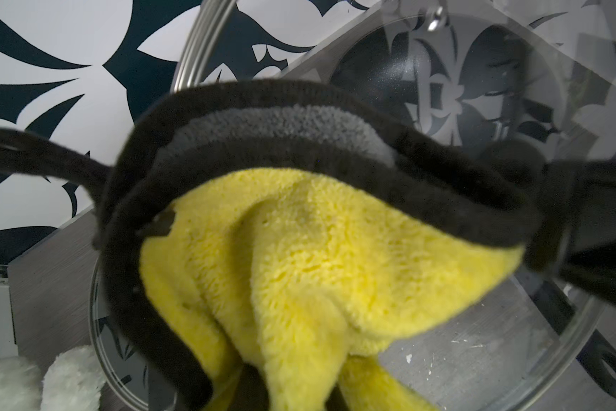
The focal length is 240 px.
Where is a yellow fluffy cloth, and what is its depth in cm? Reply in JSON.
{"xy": [291, 273], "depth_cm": 5.7}
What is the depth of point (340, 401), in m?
0.061
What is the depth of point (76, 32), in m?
0.317
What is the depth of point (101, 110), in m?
0.401
